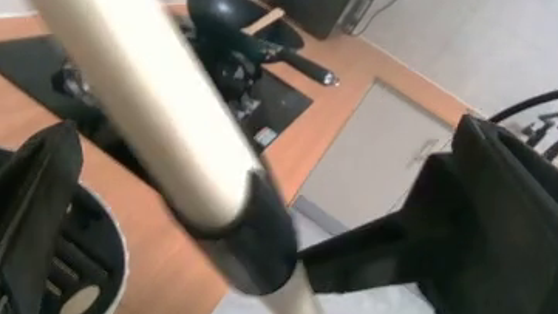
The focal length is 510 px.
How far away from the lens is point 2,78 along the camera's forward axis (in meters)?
0.696

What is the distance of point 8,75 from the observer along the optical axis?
2.319 feet

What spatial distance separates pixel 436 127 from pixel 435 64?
0.954 feet

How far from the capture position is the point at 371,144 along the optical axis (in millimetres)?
1936

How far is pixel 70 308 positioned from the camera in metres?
0.225

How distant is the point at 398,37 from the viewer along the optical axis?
2008 mm

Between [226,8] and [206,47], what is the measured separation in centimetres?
15.8

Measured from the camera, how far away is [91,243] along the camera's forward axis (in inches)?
10.37

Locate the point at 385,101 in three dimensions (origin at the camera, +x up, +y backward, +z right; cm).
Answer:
(20.0, -185.2, 37.8)

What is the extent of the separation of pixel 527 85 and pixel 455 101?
254mm

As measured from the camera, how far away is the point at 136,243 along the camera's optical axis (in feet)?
1.859

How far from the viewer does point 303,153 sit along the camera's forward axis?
107.9 cm

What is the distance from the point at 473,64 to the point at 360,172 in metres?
0.584

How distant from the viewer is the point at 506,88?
1.959 metres

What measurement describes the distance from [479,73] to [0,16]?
168.0 cm

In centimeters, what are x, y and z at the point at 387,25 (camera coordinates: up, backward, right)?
(51.3, -200.3, 41.6)

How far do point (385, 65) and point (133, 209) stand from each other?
1.514 meters

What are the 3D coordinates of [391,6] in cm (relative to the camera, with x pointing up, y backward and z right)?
(57.6, -197.4, 42.8)
